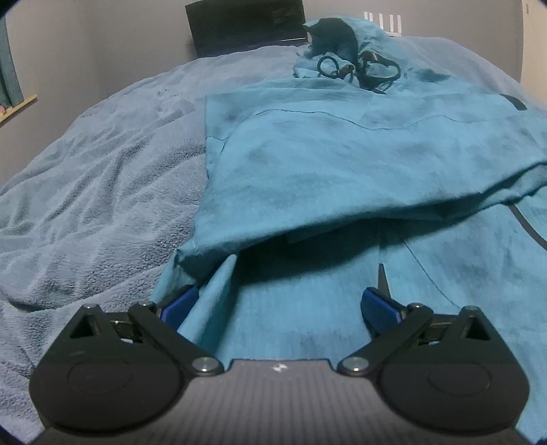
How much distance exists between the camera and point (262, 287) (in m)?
0.157

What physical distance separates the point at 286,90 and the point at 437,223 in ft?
1.026

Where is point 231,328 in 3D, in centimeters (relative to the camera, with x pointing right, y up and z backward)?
(-2.7, -5.4, -13.9)

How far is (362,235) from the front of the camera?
173 millimetres

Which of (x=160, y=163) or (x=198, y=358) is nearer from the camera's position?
(x=198, y=358)

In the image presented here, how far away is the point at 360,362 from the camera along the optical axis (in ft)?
0.202

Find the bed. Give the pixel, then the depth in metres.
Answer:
(103, 192), 0.268 metres

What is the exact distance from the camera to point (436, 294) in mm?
135

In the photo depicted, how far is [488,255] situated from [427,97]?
1.073ft

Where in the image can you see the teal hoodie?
(358, 164)

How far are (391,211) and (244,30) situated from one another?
77.39 inches

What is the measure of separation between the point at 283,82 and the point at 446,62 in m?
0.523

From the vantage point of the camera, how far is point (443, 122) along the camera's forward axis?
0.872 ft

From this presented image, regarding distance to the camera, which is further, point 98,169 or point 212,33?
point 212,33

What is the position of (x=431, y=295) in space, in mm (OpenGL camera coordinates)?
(96, -38, -136)

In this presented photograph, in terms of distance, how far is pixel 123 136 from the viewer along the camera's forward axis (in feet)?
1.288

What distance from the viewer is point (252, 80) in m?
0.506

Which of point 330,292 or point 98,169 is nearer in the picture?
point 330,292

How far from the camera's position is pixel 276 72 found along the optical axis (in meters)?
0.549
